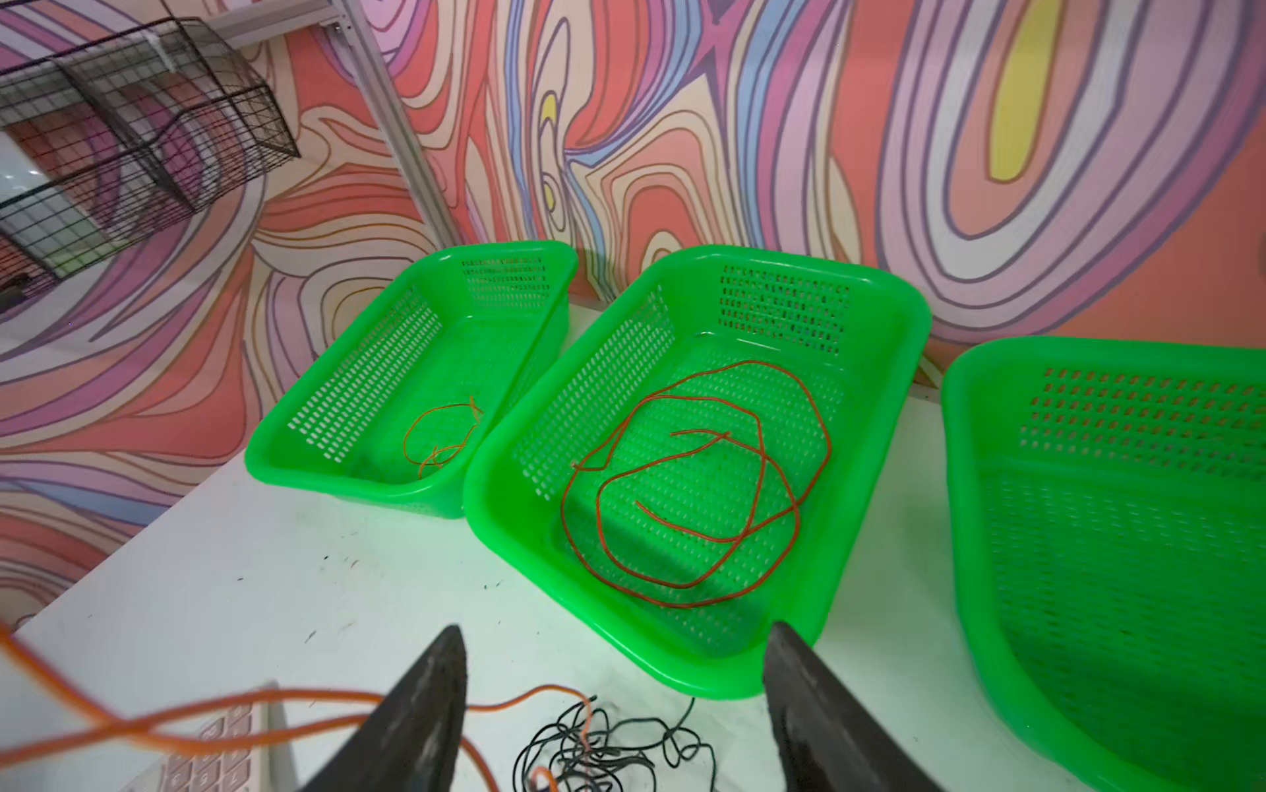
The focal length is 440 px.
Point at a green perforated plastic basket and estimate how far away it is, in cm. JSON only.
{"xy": [719, 306], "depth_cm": 52.3}
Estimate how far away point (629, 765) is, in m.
0.289
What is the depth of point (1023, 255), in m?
0.353
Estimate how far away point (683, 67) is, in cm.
42.1
